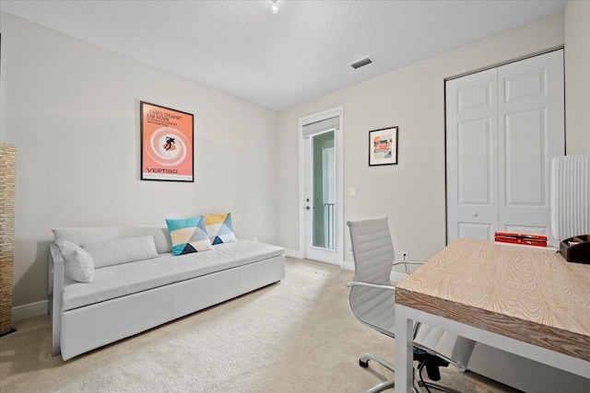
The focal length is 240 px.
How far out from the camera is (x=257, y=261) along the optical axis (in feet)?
9.48

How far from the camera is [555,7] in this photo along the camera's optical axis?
2.11 metres

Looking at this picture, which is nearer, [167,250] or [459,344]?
[459,344]

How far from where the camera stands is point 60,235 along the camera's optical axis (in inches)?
87.4

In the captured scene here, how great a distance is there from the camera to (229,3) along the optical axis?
205 cm

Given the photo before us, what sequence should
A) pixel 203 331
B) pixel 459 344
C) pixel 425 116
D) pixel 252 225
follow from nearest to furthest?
pixel 459 344
pixel 203 331
pixel 425 116
pixel 252 225

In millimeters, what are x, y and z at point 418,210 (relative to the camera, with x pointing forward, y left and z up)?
(2996, -1510, -170)

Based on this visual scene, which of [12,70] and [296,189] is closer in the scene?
[12,70]

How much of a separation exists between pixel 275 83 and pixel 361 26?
1.49 meters

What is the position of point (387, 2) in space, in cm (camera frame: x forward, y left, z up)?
(205, -78, 163)

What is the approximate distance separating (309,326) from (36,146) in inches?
119

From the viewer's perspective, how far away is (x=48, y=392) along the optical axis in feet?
4.54

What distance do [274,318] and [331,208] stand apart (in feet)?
7.33

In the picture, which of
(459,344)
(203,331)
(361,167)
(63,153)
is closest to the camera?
(459,344)

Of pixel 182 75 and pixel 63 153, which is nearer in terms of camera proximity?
pixel 63 153

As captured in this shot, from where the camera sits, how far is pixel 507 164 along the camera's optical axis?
8.07ft

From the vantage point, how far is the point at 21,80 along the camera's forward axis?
7.29 feet

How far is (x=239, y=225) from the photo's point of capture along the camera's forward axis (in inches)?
158

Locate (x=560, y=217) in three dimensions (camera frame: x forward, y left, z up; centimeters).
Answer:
(136, -147, -12)

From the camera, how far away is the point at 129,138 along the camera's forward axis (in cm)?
286

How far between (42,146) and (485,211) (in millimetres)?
4469

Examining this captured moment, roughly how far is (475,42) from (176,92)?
140 inches

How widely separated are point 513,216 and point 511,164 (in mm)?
525
